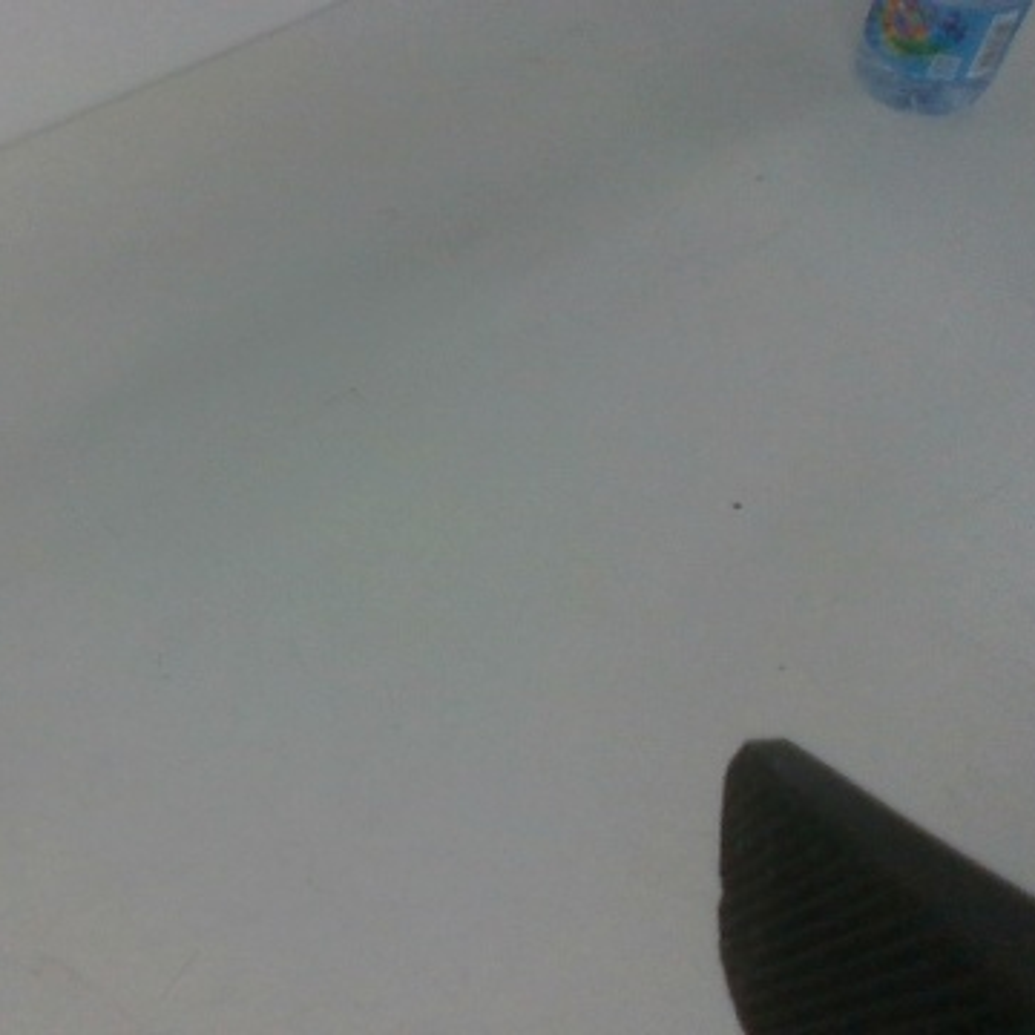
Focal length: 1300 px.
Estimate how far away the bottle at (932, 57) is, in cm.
58.2
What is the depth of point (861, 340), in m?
0.55
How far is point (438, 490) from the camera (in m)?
0.50
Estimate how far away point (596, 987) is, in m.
0.39
